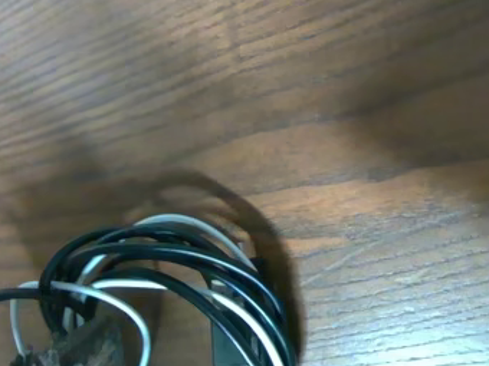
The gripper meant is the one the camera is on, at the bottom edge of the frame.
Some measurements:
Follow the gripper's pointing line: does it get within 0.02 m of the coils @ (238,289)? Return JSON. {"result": false}
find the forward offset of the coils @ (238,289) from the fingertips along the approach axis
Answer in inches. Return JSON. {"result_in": 3}
